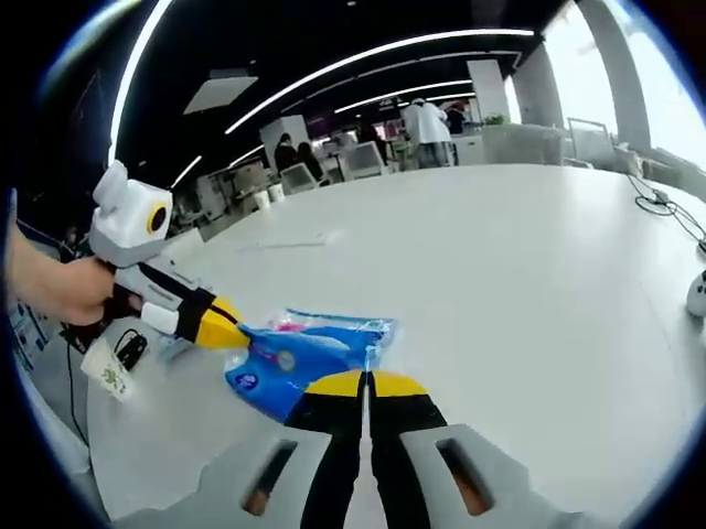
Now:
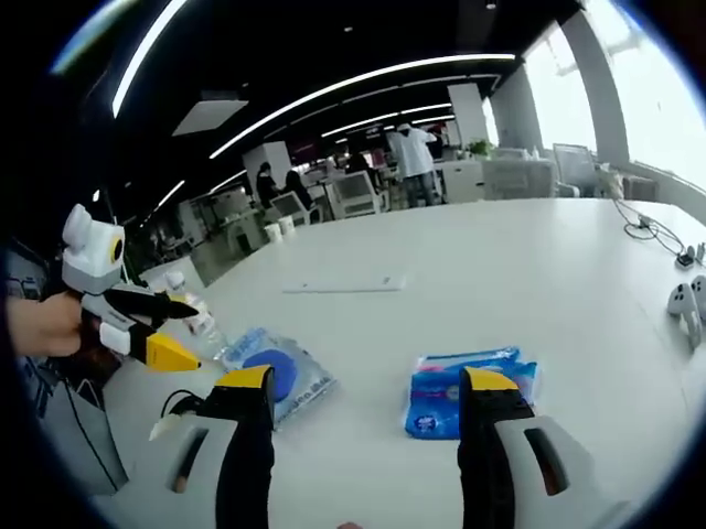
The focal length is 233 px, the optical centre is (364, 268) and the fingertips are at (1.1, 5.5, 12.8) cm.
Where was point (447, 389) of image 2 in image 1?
[278, 353]
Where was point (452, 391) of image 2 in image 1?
[283, 357]
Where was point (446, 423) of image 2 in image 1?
[265, 388]
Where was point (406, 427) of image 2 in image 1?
[228, 379]
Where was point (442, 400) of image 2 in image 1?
[273, 364]
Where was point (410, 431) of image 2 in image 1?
[232, 385]
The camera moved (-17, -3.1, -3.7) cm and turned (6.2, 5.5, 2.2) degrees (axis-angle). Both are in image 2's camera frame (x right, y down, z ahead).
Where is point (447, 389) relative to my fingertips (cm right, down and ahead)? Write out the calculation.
Same point in image 1: (278, 353)
Lens distortion: too large to triangulate
Depth ~ 19.8 cm
Right of the camera ~ 8.2 cm
Down from the camera ~ 12.0 cm
From the fingertips = (right, down, depth) - fingertips = (8.2, 12.0, 19.8) - (1.1, 5.5, 12.8) = (7.1, 6.5, 7.0) cm
Between the fingers? no
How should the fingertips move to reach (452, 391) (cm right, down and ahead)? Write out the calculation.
Same point in image 1: (283, 357)
Lens distortion: too large to triangulate
Depth ~ 19.7 cm
Right of the camera ~ 8.8 cm
Down from the camera ~ 12.3 cm
From the fingertips = (right, down, depth) - fingertips = (8.8, 12.3, 19.7) - (1.1, 5.5, 12.8) = (7.7, 6.8, 6.9) cm
Between the fingers? no
